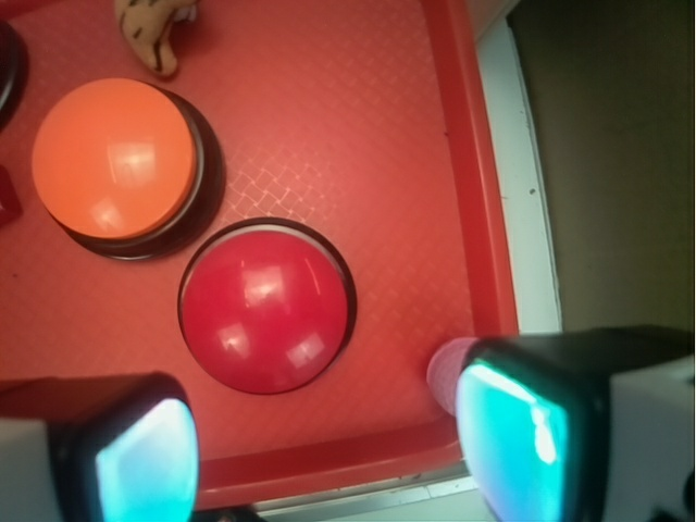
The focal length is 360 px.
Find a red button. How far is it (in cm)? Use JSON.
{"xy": [265, 308], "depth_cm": 15.4}
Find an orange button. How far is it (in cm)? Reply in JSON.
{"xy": [113, 159], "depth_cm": 15.3}
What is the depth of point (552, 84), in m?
0.192
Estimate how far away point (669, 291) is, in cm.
14.3
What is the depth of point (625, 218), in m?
0.161
